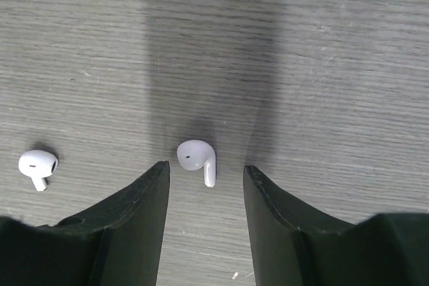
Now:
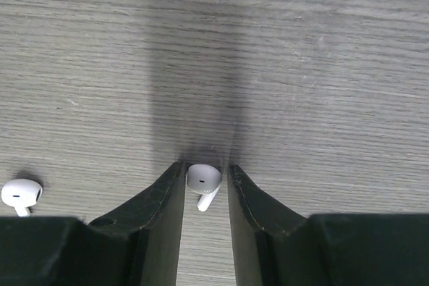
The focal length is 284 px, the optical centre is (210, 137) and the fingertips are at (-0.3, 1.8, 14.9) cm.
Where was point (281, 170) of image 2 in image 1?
[296, 149]
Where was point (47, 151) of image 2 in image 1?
[62, 123]
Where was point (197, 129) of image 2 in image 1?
[209, 103]
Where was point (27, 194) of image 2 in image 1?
[42, 165]
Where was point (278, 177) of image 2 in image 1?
[293, 157]
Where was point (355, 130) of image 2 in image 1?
[377, 108]
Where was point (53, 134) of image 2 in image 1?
[68, 106]
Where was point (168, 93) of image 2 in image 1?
[181, 65]
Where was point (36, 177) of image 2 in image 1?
[52, 148]
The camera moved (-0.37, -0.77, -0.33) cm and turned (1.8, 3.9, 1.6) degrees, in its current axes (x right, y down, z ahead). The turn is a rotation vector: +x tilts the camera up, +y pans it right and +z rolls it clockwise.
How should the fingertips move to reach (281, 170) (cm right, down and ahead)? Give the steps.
Same point in image 1: (296, 149)
Lens distortion: small
Without the rotation = (296, 149) rotated by (-1.8, -3.9, -1.6) degrees = (276, 156)
Parallax in y = 156 − 170 = -14 px
Pixels from centre = 156 − 137 = 19 px
Depth = (focal length × move down − pixels from centre × move ahead) / parallax = (284 × (-0.77) − 19 × (-0.33)) / (-14) = (-218.68 − (-6.27)) / (-14) = -212.41 / (-14) = 15.2 cm
Right of the camera = (x − centre x) × depth / focal length = (281 − 210) × 15.2 / 284 = 3.8 cm
Down from the camera = (y − centre y) × depth / focal length = (170 − 137) × 15.2 / 284 = 1.8 cm
Offset = (right, down, depth) − fingertips = (3.8, 1.8, 15.2) − (-0.3, 1.8, 14.9) = (4.1, 0.0, 0.3) cm
If I closed now, would that point be between the fingertips? maybe
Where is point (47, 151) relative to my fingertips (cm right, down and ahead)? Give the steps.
Same point in image 1: (62, 123)
Lens distortion: small
Without the rotation = (62, 123) rotated by (-1.8, -3.9, -1.6) degrees = (36, 136)
Parallax in y = 136 − 151 = -15 px
Pixels from centre = 136 − 137 = -1 px
Depth = (focal length × move down − pixels from centre × move ahead) / parallax = (284 × (-0.77) − (-1) × (-0.33)) / (-15) = (-218.68 − 0.33) / (-15) = -219.01 / (-15) = 14.6 cm
Right of the camera = (x − centre x) × depth / focal length = (47 − 210) × 14.6 / 284 = -8.4 cm
Down from the camera = (y − centre y) × depth / focal length = (151 − 137) × 14.6 / 284 = 0.7 cm
Offset = (right, down, depth) − fingertips = (-8.4, 0.7, 14.6) − (-0.3, 1.8, 14.9) = (-8.1, -1.1, -0.3) cm
If I closed now, would that point be between the fingertips? no
